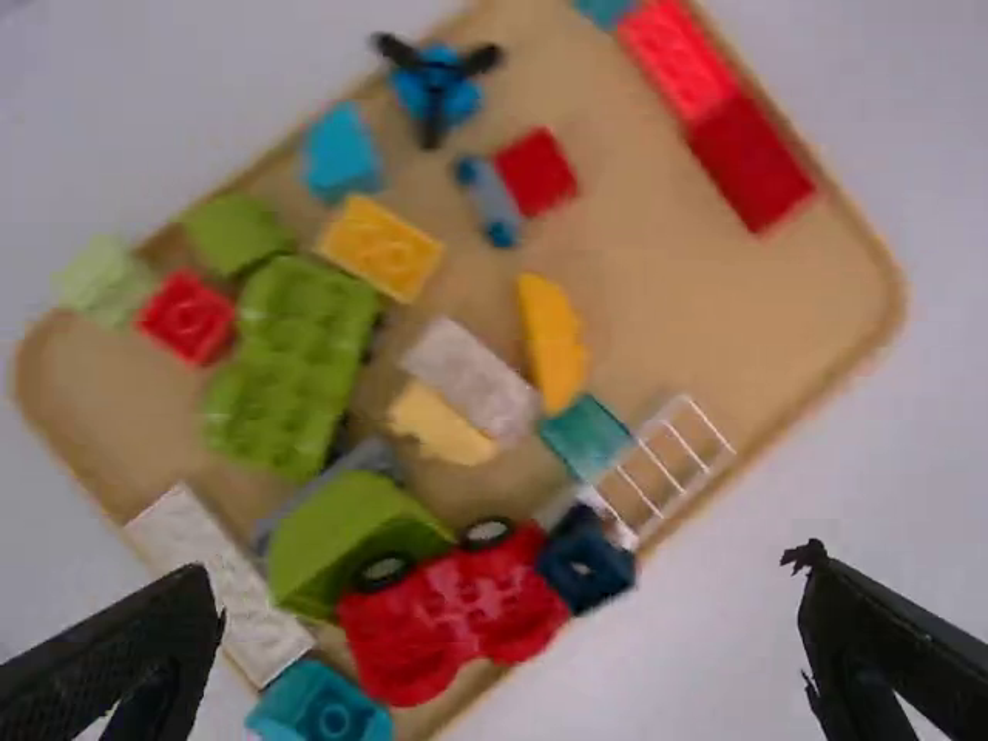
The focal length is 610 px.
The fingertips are 8 inches off the tabletop.
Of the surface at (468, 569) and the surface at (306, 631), the surface at (468, 569) is higher.
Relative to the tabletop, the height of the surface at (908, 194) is 0 inches.
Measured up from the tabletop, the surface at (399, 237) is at 1 inch.
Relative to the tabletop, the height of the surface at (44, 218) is 0 inches.
